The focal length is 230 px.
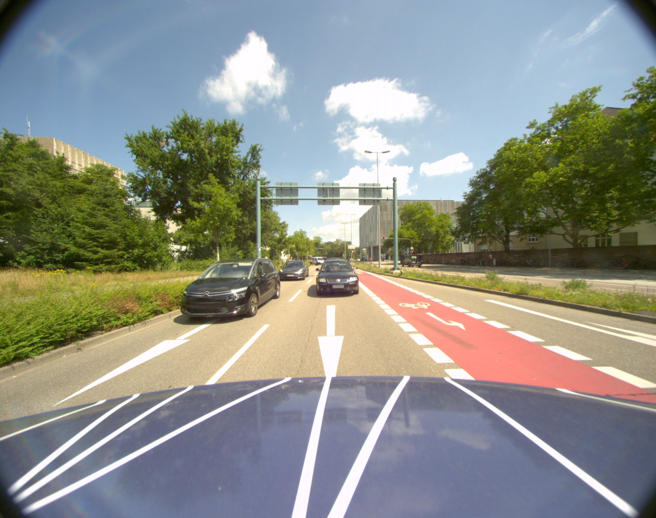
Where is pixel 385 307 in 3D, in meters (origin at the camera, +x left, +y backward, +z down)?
(-1.81, -7.42, 1.48)

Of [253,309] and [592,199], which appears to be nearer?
[253,309]

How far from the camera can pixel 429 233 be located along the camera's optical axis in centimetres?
5375

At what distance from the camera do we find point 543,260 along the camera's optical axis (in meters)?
28.0

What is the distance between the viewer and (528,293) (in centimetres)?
733

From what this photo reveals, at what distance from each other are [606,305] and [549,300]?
1.07 m

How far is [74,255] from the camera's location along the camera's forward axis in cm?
1674

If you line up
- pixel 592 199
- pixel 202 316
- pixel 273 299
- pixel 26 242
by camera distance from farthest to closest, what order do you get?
pixel 592 199 → pixel 26 242 → pixel 273 299 → pixel 202 316

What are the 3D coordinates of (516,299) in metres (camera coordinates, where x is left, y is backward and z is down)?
(-6.05, -7.42, 1.22)

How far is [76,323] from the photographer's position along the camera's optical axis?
433 centimetres

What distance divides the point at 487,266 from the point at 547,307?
3261 cm

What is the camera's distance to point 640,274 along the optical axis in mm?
17001

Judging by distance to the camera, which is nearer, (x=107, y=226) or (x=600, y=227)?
(x=107, y=226)

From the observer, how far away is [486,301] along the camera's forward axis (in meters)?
7.69

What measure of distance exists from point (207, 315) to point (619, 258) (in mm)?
34926

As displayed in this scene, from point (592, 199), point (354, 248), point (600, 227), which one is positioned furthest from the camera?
point (354, 248)

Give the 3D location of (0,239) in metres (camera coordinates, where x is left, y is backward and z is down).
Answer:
(20.55, -14.42, -1.40)

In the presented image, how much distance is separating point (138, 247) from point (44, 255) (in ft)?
19.0

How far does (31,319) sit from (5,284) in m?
9.96

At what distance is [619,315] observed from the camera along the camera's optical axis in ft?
16.8

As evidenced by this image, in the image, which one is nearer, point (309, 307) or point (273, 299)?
point (309, 307)

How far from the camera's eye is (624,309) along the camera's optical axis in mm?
5300

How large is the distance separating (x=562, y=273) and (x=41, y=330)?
29812 millimetres
